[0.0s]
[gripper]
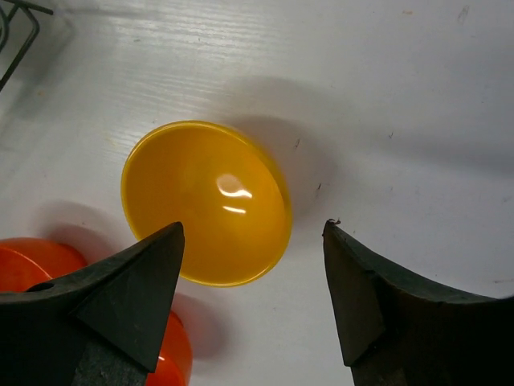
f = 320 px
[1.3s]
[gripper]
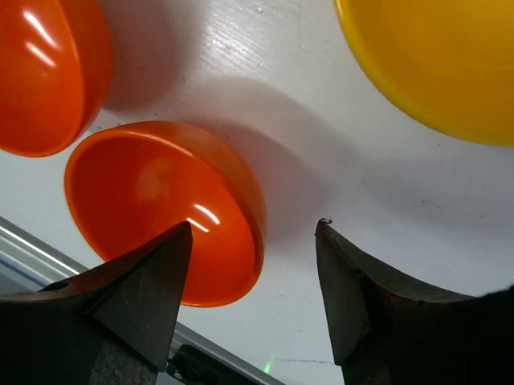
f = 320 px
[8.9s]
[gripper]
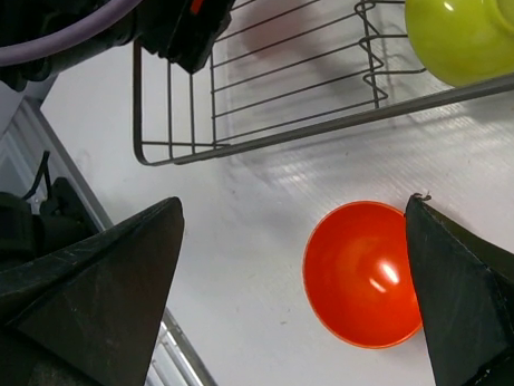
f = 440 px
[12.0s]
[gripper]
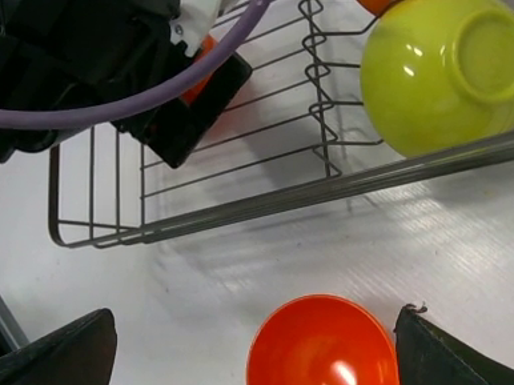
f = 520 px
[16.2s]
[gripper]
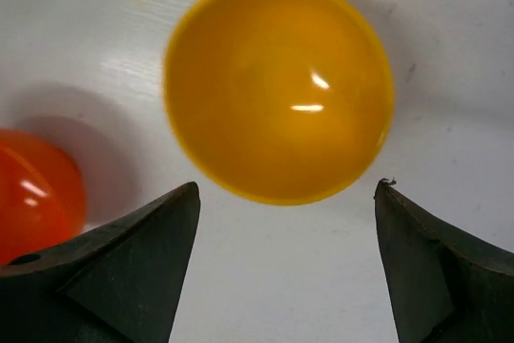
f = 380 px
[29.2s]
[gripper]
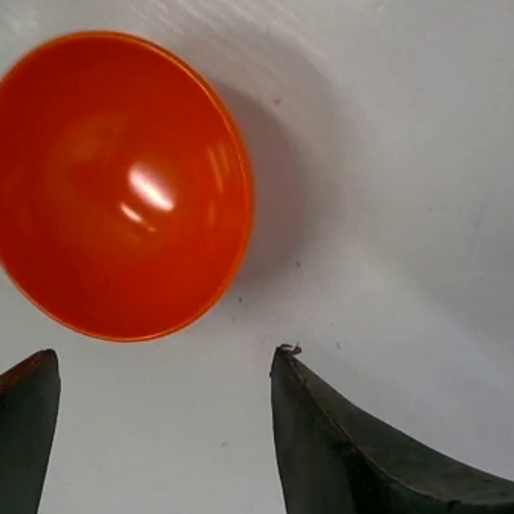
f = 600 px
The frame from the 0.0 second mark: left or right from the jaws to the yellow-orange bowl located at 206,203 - left
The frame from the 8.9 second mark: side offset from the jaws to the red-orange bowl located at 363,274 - 5.3 cm to the right
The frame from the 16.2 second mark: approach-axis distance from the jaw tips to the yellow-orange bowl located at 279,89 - 8.1 cm
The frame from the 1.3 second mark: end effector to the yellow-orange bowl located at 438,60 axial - 2.4 cm
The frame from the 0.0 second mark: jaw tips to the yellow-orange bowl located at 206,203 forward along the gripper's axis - 6.3 cm
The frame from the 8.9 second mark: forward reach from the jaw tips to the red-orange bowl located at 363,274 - 8.3 cm
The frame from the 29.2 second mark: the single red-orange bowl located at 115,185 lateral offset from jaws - 2.5 cm to the left
